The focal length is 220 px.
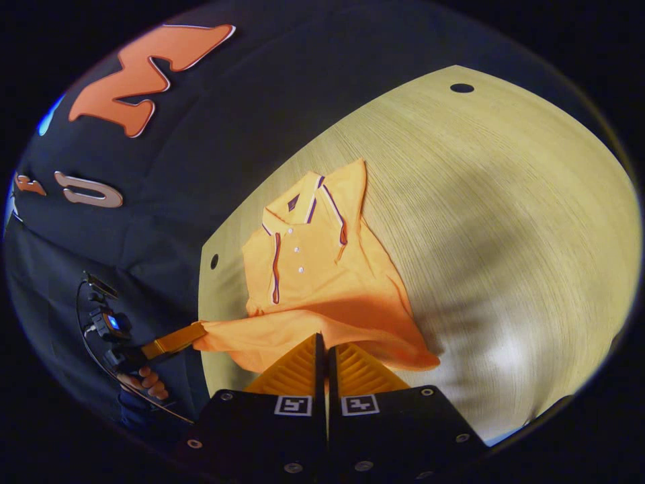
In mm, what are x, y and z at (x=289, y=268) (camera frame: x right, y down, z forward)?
(-54, 50, 352)

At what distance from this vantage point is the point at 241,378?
34.3cm

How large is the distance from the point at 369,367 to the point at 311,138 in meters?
0.540

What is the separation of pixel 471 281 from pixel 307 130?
486 millimetres

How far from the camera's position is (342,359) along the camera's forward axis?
105mm

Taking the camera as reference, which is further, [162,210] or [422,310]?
[162,210]

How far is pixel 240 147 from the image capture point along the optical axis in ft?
1.475

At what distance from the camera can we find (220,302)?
50.0 cm

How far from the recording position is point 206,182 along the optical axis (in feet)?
1.692

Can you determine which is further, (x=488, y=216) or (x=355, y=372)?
(x=488, y=216)

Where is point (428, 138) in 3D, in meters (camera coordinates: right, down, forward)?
(0.165, -0.183, 0.270)

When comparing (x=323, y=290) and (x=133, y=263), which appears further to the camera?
(x=133, y=263)

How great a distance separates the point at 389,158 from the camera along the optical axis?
0.309 m

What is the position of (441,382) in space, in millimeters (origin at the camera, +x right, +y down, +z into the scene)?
(124, 162, 150)

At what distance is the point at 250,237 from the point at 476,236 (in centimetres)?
44.5

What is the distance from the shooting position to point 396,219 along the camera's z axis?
26.5cm

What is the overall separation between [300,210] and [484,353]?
0.366 meters

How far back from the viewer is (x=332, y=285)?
286 mm

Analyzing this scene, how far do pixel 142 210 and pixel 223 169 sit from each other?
0.341 m

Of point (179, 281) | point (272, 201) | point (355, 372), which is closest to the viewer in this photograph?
point (355, 372)

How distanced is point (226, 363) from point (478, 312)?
0.505m

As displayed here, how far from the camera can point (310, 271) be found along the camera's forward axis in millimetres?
322

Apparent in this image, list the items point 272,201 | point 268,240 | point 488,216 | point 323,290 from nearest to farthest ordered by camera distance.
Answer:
point 488,216, point 323,290, point 268,240, point 272,201
